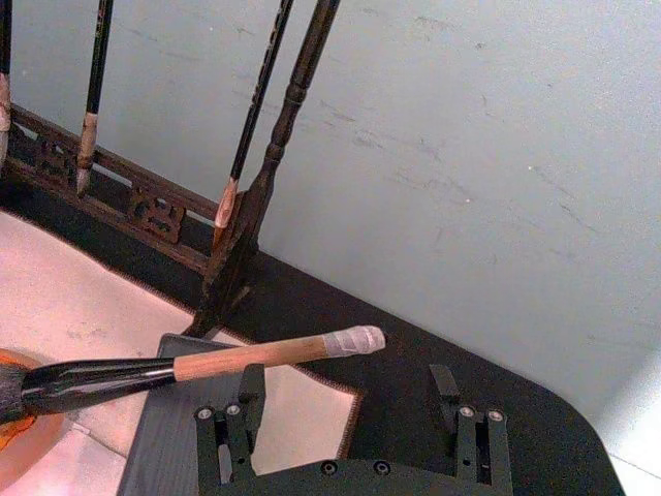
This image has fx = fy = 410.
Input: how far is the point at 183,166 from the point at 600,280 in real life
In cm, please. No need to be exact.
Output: 47 centimetres
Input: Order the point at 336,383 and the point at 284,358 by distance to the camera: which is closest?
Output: the point at 284,358
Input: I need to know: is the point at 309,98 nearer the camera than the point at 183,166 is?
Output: yes
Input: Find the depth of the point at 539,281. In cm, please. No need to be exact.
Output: 42 centimetres
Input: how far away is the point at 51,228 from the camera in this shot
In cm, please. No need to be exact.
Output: 38 centimetres
